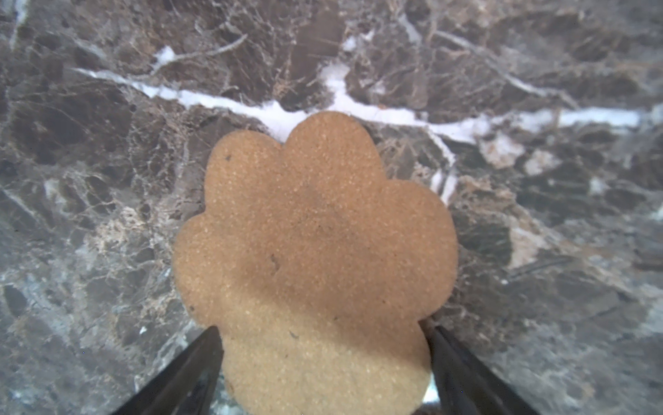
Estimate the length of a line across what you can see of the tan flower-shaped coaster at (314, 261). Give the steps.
True size ≈ 11.7 cm
Opposite edges: (173, 263), (456, 263)
Size in the image = 456 - 173 = 283 px
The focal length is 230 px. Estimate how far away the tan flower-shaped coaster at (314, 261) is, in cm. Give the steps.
Depth = focal length × true size / size in the image = 230 × 11.7 / 283 = 9.5 cm
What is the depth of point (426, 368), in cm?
9.2
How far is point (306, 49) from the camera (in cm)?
9.1
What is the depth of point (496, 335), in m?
0.092
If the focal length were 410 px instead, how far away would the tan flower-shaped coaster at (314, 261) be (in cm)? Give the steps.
Depth = focal length × true size / size in the image = 410 × 11.7 / 283 = 17.0 cm
